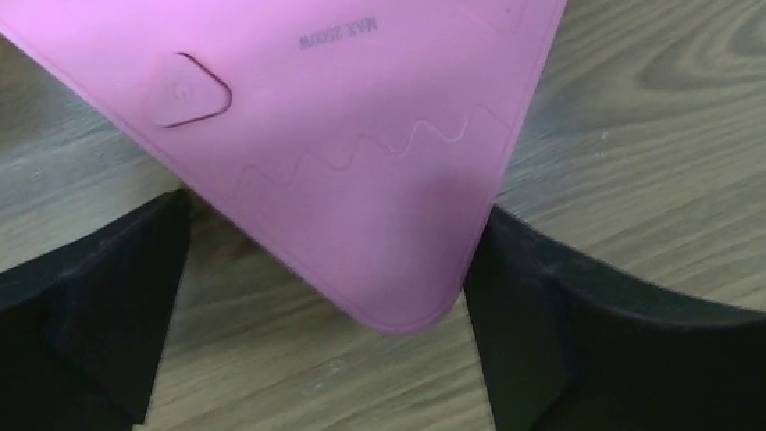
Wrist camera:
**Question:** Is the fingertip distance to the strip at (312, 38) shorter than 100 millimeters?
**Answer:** Yep.

